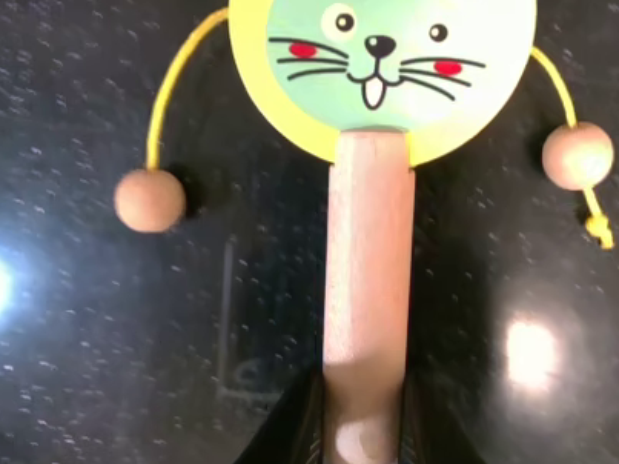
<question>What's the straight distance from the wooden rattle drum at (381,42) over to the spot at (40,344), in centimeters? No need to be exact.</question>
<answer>9</answer>
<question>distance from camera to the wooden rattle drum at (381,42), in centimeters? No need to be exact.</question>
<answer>7</answer>
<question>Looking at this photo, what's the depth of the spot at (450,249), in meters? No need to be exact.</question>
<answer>0.09</answer>
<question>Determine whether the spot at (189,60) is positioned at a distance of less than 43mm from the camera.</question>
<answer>no</answer>
